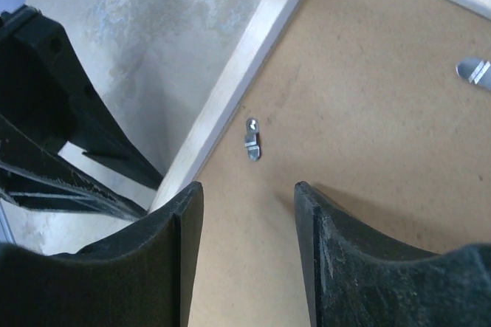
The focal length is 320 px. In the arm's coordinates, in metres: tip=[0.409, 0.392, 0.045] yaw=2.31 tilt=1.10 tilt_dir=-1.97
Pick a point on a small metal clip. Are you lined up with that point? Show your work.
Small metal clip: pixel (482, 72)
Going straight down, the gripper lands at: (276, 186)
Offset right in the picture ≈ 0.090 m
Offset up in the picture ≈ 0.042 m
Picture right, in the arm's axes = (cos(yaw), sin(yaw)) = (cos(2.31), sin(2.31)) = (-0.674, 0.739)
Picture up, in the arm's axes = (-sin(yaw), cos(yaw)) = (-0.739, -0.674)
Move = offset right × picture right + offset up × picture up = 0.090 × (-0.674, 0.739) + 0.042 × (-0.739, -0.674) = (-0.092, 0.038) m
New position = tip + move = (0.409, 0.392) + (-0.092, 0.038) = (0.317, 0.430) m
Length of the move = √((-0.092)² + 0.038²) = 0.100 m
Lined up (within 0.02 m)? 0.100 ≥ 0.02, so no
